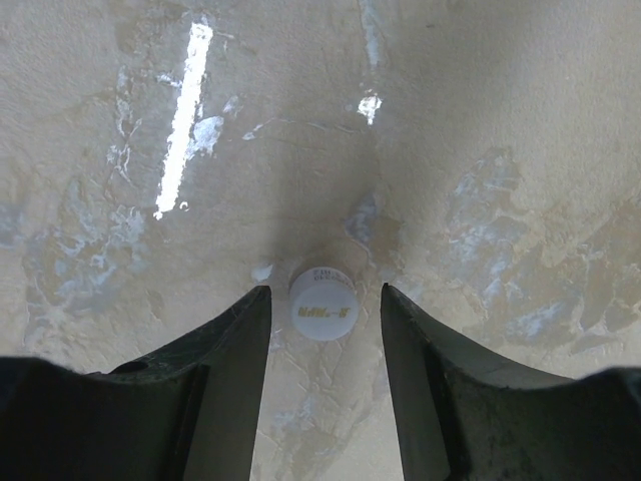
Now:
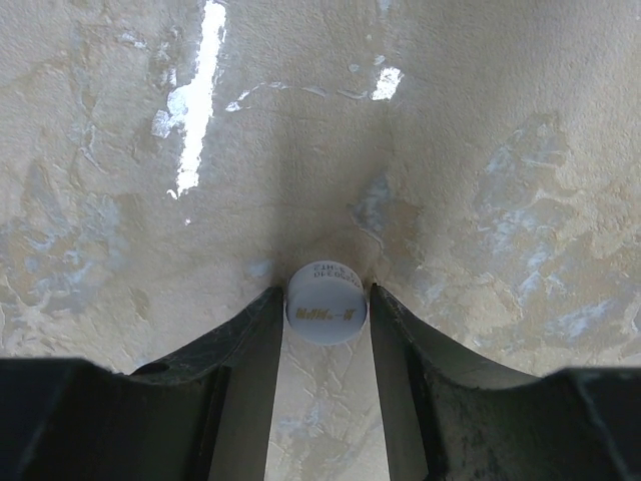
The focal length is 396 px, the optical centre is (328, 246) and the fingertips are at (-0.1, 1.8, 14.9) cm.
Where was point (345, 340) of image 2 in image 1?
[336, 337]
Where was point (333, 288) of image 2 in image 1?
[330, 290]
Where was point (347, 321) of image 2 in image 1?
[341, 318]
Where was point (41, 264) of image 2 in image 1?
[69, 267]
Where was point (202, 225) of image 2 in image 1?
[216, 235]
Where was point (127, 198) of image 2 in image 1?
[152, 210]
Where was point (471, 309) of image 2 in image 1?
[444, 310]
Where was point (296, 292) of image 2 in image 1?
[299, 293]
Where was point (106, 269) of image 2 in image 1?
[128, 272]
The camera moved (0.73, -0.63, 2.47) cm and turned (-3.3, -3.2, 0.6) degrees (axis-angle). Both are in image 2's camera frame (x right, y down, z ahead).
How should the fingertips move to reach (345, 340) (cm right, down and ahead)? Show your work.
Same point in image 1: (336, 337)
Lens distortion: small
Corrected for the turn = (336, 337) rotated by (3.3, 3.2, -0.6) degrees = (359, 313)
Disparity in y = 313 - 340 = -27 px
Pixels from centre = 313 - 246 = 67 px
Depth = (focal length * move down - pixels from centre * move ahead) / disparity = (396 * (-0.63) - 67 * 2.47) / (-27) = (-249.48 - 165.49) / (-27) = -414.97 / (-27) = 15.4 cm
Right of the camera = (x - centre x) * depth / focal length = (345 - 328) * 15.4 / 396 = 0.7 cm
Down from the camera = (y - centre y) * depth / focal length = (340 - 246) * 15.4 / 396 = 3.7 cm
Offset = (right, down, depth) - fingertips = (0.7, 3.7, 15.4) - (-0.1, 1.8, 14.9) = (0.8, 1.9, 0.5) cm
Would closing now pinch that exact spot? maybe
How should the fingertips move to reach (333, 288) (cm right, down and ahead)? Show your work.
Same point in image 1: (330, 290)
Lens distortion: small
Corrected for the turn = (330, 290) rotated by (3.3, 3.2, -0.6) degrees = (352, 267)
Disparity in y = 267 - 288 = -21 px
Pixels from centre = 267 - 246 = 21 px
Depth = (focal length * move down - pixels from centre * move ahead) / disparity = (396 * (-0.63) - 21 * 2.47) / (-21) = (-249.48 - 51.87) / (-21) = -301.35 / (-21) = 14.4 cm
Right of the camera = (x - centre x) * depth / focal length = (333 - 328) * 14.4 / 396 = 0.2 cm
Down from the camera = (y - centre y) * depth / focal length = (288 - 246) * 14.4 / 396 = 1.5 cm
Offset = (right, down, depth) - fingertips = (0.2, 1.5, 14.4) - (-0.1, 1.8, 14.9) = (0.3, -0.3, -0.5) cm
Would closing now pinch that exact spot? yes
